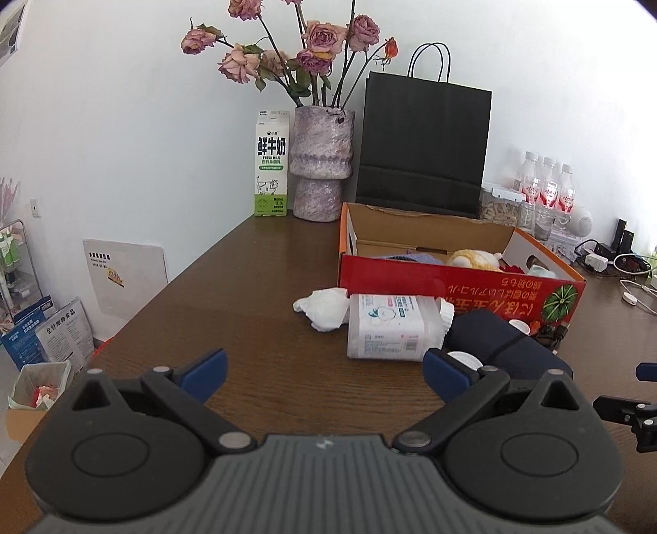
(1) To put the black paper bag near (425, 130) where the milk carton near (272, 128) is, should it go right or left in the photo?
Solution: Left
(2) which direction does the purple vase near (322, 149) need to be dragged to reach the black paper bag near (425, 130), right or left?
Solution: Right
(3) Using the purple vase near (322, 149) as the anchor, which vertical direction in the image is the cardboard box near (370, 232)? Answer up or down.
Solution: Down
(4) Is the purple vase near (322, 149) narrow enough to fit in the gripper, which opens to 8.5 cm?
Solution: No
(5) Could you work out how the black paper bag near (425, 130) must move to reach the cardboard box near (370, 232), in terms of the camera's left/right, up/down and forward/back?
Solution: 12 cm left, then 21 cm down, then 1 cm back
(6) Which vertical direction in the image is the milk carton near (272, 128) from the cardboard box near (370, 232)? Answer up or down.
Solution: Up
